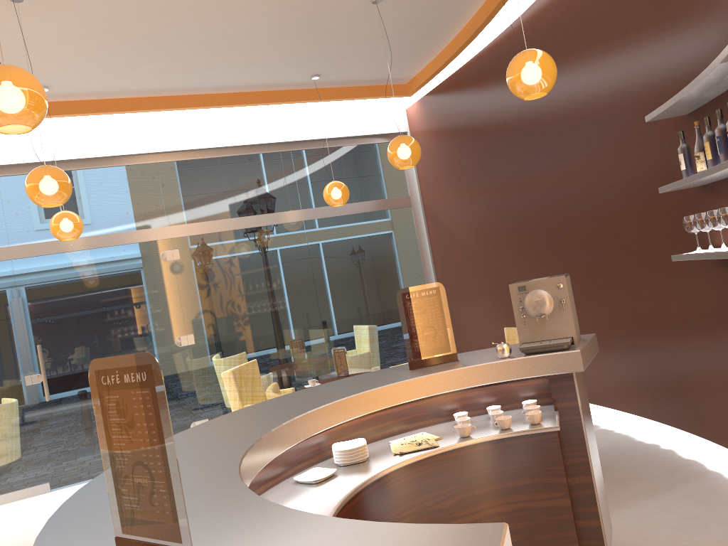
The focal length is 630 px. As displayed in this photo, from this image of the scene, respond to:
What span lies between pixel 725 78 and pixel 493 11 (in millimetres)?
3206

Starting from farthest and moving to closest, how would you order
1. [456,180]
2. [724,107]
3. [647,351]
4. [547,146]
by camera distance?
[456,180]
[547,146]
[647,351]
[724,107]

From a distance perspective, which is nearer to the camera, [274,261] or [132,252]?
[132,252]

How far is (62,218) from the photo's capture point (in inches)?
234

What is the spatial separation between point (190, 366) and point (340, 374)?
2.09 meters

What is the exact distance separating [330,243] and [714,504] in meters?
5.38

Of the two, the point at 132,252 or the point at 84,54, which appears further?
the point at 132,252

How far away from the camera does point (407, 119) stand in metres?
8.51

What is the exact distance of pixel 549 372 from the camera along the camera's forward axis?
2926 millimetres

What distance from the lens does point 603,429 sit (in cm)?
536

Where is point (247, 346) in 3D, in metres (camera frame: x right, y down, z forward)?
(-1.39, 0.88, 7.56)

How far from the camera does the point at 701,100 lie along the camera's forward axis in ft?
11.5

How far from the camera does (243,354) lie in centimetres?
754

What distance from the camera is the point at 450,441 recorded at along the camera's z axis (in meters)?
2.78

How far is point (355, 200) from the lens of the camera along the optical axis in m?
8.23

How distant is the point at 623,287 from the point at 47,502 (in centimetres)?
579

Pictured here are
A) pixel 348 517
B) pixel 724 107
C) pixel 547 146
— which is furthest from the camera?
pixel 547 146

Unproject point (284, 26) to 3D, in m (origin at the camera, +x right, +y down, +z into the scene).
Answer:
(-0.72, -2.24, 5.72)

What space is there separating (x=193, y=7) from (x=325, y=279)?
3.77 metres

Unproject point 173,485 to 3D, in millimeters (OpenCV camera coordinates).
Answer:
(-356, 398, 1181)

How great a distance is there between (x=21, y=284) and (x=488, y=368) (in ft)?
18.6

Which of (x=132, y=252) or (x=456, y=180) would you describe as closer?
(x=132, y=252)

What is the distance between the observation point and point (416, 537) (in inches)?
44.9
